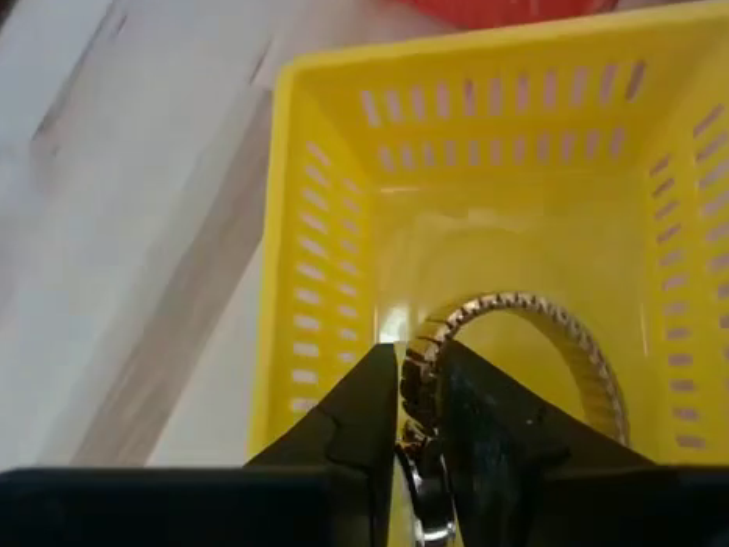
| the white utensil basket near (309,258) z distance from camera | Not visible. |
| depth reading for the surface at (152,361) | 19.0 centimeters. |
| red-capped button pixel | Not found. |
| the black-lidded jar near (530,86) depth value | Not visible. |
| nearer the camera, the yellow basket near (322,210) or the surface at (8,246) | The yellow basket near (322,210). |
